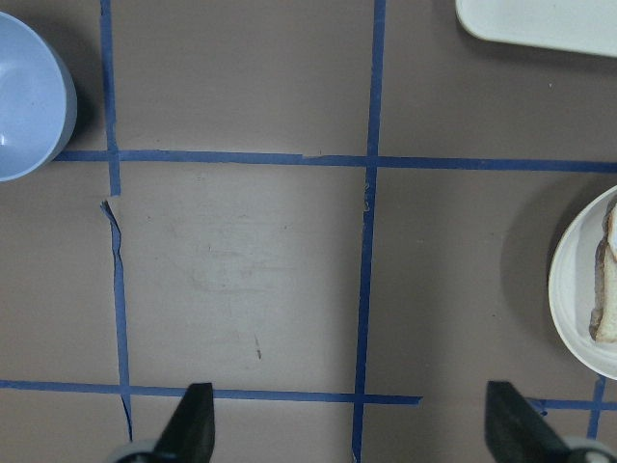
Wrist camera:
Input: Find the distance between pixel x=10, y=371 and the camera.
Output: 18.2 inches
Input: Quick sanity check: pixel x=252, y=448 more than 30 inches out from the camera? Write 1 for yes and 0 for no.
Output: 0
Input: What is the true 3D distance from pixel x=276, y=309 to pixel x=10, y=371?
Output: 11.4 inches
Input: Judging from the image, how far is pixel x=276, y=373 from pixel x=252, y=448?
Output: 3.5 inches
Input: Estimate how far from the lens pixel x=451, y=62 is.
Output: 15.6 inches
Input: distance from camera to pixel x=276, y=309?
Output: 17.4 inches
Input: In this picture, how far from the camera is pixel x=474, y=288?
Output: 17.1 inches
